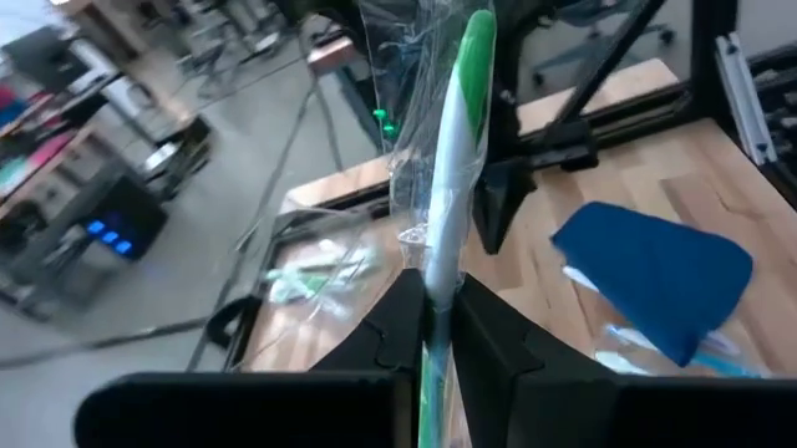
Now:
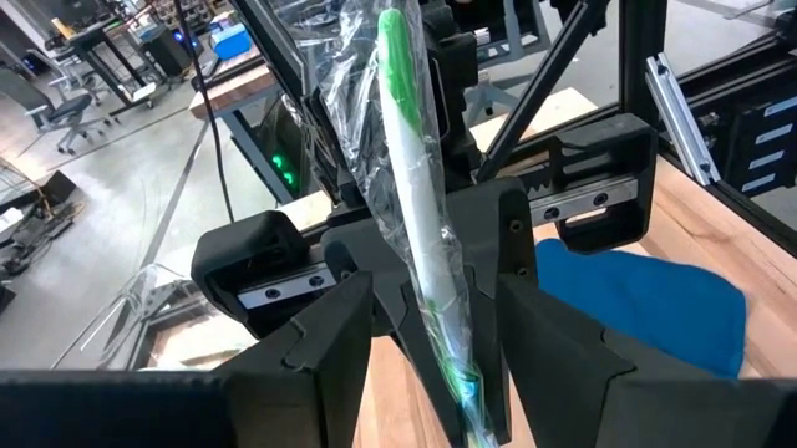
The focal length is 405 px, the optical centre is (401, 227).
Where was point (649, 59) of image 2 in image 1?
[719, 38]
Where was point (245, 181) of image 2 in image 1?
[351, 130]
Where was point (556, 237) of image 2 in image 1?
[599, 199]
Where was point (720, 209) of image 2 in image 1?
[765, 188]
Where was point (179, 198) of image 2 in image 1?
[293, 143]
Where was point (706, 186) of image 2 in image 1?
[760, 165]
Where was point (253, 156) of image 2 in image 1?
[358, 108]
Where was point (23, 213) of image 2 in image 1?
[174, 148]
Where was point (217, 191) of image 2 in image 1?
[325, 138]
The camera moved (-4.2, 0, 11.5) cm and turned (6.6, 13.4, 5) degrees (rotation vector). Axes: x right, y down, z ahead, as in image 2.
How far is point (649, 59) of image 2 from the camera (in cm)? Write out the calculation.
Match in image 1: (719, 38)
Lens distortion: small
Corrected for the turn = (719, 38) rotated by (-6.6, -13.4, -5) degrees = (566, 94)
Disparity in x = 566 - 649 = -83 px
Pixels from centre = 566 - 401 = 165 px
Depth = (focal length · move right - pixels from centre · move ahead) / disparity = (405 · (-4.2) - 165 · 11.5) / (-83) = (-1701 - 1897.5) / (-83) = -3598.5 / (-83) = 43.4 cm
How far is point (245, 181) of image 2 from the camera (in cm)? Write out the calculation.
Match in image 1: (351, 130)
Lens distortion: small
Corrected for the turn = (351, 130) rotated by (-6.6, -13.4, -5) degrees = (245, 183)
Disparity in y = 183 - 181 = 2 px, too small to triangulate
Depth by eye ≈ 271.2 cm
